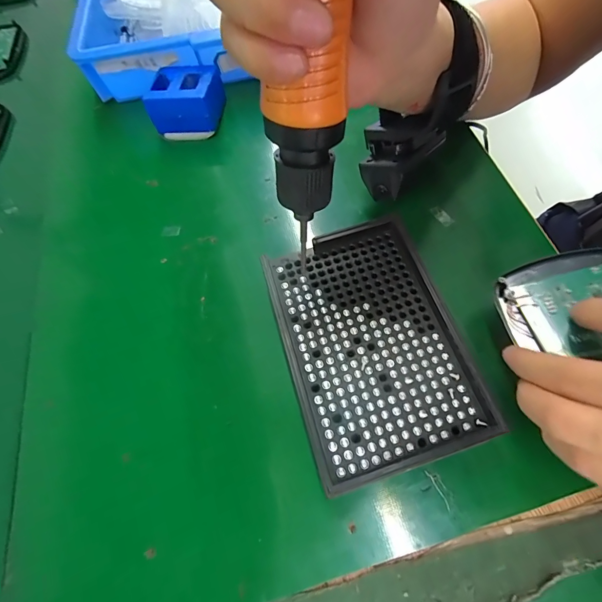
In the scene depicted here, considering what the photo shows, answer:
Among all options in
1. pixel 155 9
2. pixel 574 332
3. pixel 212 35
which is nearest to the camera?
pixel 574 332

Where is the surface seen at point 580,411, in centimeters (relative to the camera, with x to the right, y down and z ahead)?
(10.0, 3.9, 11.8)

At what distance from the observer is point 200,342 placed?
0.225m

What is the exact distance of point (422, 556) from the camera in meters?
0.161

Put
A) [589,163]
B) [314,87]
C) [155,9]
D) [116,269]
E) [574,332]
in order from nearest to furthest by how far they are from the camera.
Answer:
[314,87], [574,332], [116,269], [155,9], [589,163]

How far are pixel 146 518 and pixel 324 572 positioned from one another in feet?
0.304

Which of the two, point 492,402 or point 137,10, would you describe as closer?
point 492,402

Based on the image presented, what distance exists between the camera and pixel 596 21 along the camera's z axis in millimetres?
218

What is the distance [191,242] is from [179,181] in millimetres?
61

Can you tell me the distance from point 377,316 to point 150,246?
16.8 centimetres

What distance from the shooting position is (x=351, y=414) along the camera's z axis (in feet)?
0.588

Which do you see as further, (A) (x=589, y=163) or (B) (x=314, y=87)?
(A) (x=589, y=163)

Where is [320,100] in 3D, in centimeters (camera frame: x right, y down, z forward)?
(0.8, -7.4, 12.9)

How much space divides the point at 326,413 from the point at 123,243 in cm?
19.0

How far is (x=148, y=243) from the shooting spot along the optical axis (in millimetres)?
261

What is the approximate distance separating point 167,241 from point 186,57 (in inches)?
6.54

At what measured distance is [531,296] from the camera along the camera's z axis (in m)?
0.176

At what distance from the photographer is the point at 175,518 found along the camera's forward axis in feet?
0.608

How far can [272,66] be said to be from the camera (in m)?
0.117

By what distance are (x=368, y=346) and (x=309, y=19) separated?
0.475ft

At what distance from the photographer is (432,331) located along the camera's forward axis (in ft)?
0.628

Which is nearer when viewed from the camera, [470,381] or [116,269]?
[470,381]

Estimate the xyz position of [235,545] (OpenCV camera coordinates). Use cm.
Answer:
(-3.0, 11.6, 17.4)
